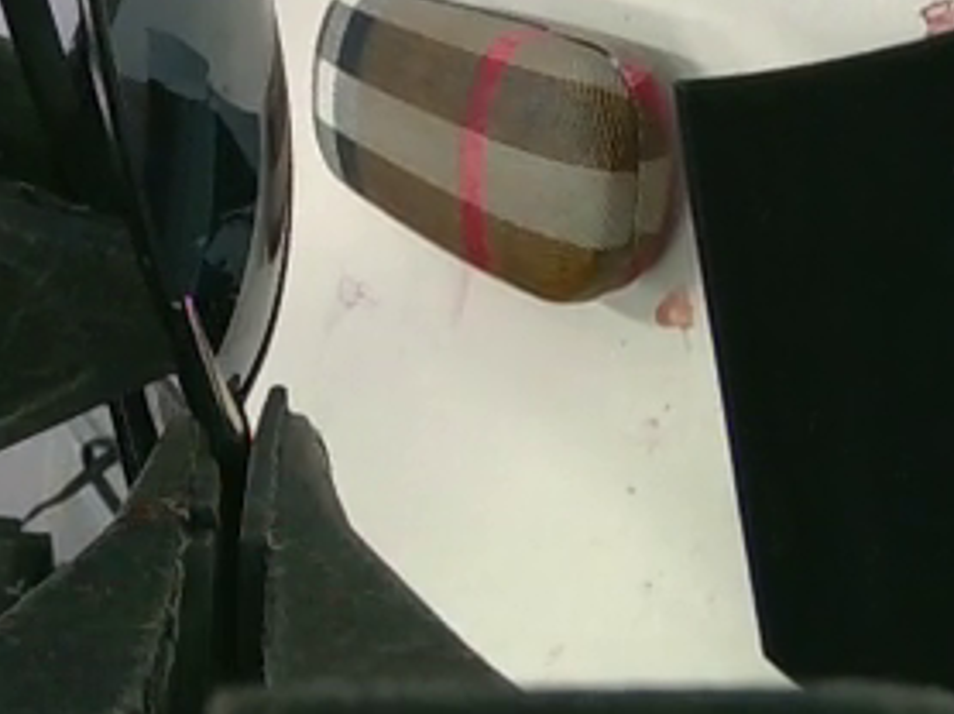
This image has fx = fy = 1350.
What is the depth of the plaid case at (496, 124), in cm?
33.9
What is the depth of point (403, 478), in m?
0.433
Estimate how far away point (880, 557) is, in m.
0.229
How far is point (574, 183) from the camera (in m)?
0.298
